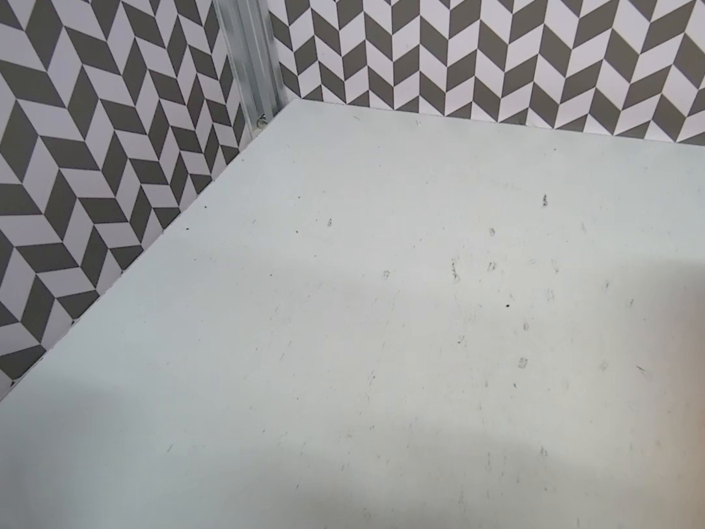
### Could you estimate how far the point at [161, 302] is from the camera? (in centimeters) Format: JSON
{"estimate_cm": 30.9}

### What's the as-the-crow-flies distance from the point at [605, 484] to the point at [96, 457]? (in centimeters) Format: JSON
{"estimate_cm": 25.3}

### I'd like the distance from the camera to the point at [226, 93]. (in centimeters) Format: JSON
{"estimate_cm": 50.9}

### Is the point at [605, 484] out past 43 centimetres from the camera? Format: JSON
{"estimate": false}

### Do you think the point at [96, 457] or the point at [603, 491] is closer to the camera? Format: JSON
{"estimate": "point at [603, 491]"}

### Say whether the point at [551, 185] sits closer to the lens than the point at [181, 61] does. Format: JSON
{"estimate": true}

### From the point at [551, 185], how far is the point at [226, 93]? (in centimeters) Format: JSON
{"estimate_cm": 35.0}

